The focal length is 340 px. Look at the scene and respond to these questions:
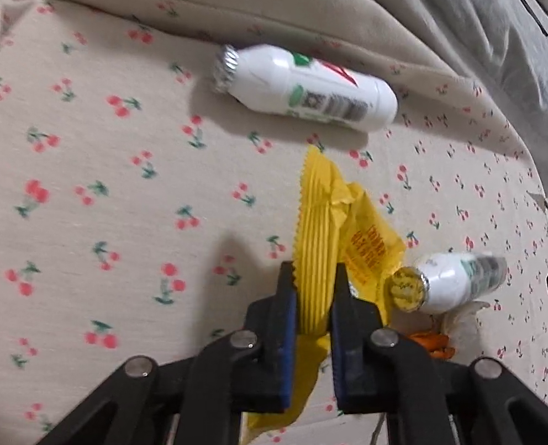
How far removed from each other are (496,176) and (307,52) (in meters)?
0.25

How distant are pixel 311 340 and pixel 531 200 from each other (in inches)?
15.05

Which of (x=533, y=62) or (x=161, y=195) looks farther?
(x=533, y=62)

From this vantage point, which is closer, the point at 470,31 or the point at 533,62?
the point at 470,31

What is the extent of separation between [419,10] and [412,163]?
114mm

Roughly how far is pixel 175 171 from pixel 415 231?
162mm

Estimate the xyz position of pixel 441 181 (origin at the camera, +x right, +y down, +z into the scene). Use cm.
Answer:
(13.6, -3.2, 25.2)

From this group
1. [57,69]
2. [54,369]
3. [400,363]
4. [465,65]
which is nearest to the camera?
[400,363]

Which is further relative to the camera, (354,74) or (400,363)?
(354,74)

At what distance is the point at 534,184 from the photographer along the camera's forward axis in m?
0.35

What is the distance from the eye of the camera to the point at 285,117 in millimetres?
197

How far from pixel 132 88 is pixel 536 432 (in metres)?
0.21

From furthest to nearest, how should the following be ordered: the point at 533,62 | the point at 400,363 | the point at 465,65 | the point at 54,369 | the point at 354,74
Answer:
the point at 533,62 > the point at 465,65 > the point at 354,74 > the point at 54,369 > the point at 400,363

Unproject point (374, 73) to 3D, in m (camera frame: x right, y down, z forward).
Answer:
(0.066, -0.099, 0.204)

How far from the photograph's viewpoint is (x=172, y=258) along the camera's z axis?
0.15m

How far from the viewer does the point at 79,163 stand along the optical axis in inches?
5.48

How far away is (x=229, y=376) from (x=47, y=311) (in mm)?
100

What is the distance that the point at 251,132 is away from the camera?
0.18 meters

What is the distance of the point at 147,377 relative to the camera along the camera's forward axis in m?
0.07

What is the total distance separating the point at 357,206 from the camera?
13.9 cm

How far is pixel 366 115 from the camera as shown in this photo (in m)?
0.19

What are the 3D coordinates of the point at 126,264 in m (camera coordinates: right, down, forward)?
(-0.066, 0.019, 0.141)

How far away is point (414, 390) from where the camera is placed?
0.06 m
